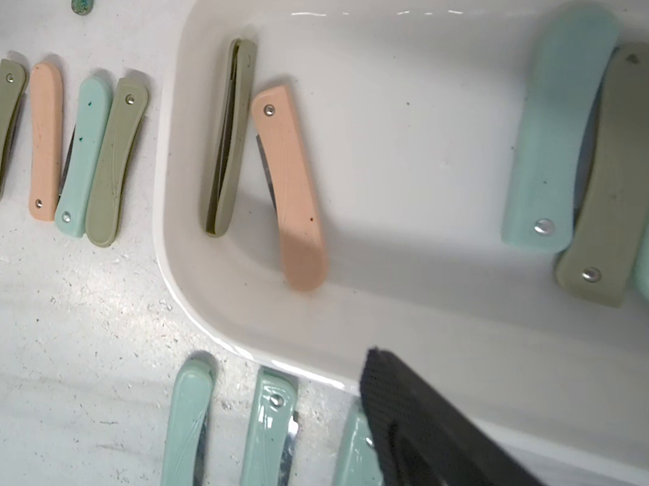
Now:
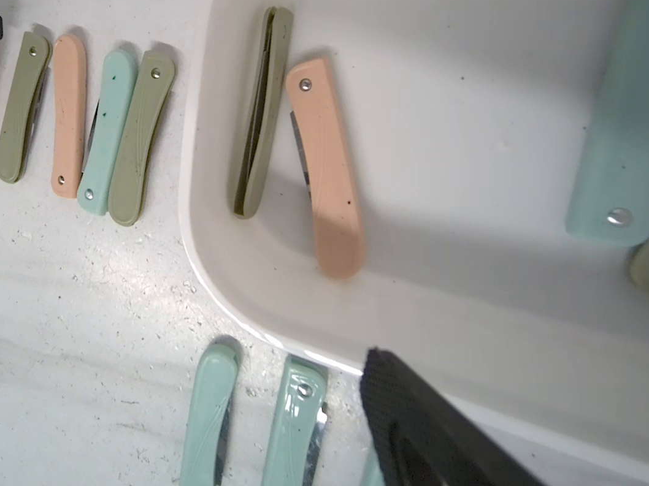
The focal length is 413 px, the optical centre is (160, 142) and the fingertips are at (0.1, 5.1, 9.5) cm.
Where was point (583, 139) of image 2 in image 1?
[512, 158]
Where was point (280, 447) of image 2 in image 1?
[255, 458]
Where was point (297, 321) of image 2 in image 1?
[267, 334]
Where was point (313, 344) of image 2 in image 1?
[283, 355]
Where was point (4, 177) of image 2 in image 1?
out of view
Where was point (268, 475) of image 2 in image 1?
out of view
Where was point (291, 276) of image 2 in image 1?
[261, 290]
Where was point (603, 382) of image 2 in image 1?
[538, 377]
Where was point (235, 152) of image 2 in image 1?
[206, 174]
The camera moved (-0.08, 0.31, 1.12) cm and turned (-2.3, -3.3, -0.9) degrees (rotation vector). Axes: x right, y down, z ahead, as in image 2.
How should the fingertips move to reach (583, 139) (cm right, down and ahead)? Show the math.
Same point in image 1: (512, 158)
Lens distortion: small
Without the rotation = (512, 158) rotated by (2.3, 3.3, 0.9) degrees = (555, 148)
Parallax in x = 555 − 583 = -28 px
Pixels from centre = 555 − 160 = 395 px
Depth = (focal length × move right − pixels from centre × move ahead) / parallax = (413 × (-0.08) − 395 × 1.12) / (-28) = (-33.04 − 442.4) / (-28) = -475.44 / (-28) = 17.0 cm
Right of the camera = (x − centre x) × depth / focal length = (583 − 160) × 17.0 / 413 = 17.4 cm
Down from the camera = (y − centre y) × depth / focal length = (139 − 142) × 17.0 / 413 = -0.1 cm
Offset = (right, down, depth) − fingertips = (17.4, -0.1, 17.0) − (0.1, 5.1, 9.5) = (17.3, -5.2, 7.5) cm
Would the fingertips close on that exact spot? no
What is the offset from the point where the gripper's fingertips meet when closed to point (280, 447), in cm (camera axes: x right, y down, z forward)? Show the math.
Same point in image 1: (255, 458)
Lens distortion: small
Without the rotation = (255, 458) rotated by (2.3, 3.3, 0.9) degrees = (272, 438)
Parallax in y = 438 − 447 = -9 px, too small to triangulate
Depth by eye ≈ 21.8 cm
Right of the camera ≈ 6.4 cm
Down from the camera ≈ 15.0 cm
Offset = (right, down, depth) − fingertips = (6.4, 15.0, 21.8) − (0.1, 5.1, 9.5) = (6.3, 9.9, 12.3) cm
Would the fingertips close on that exact spot? no
